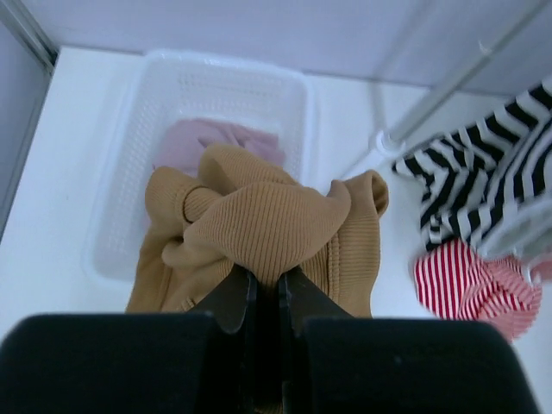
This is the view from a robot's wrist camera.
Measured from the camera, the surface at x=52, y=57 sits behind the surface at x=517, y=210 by 10.7 inches.
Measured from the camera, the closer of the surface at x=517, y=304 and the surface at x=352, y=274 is the surface at x=352, y=274.
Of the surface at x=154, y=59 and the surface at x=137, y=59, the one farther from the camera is the surface at x=137, y=59.
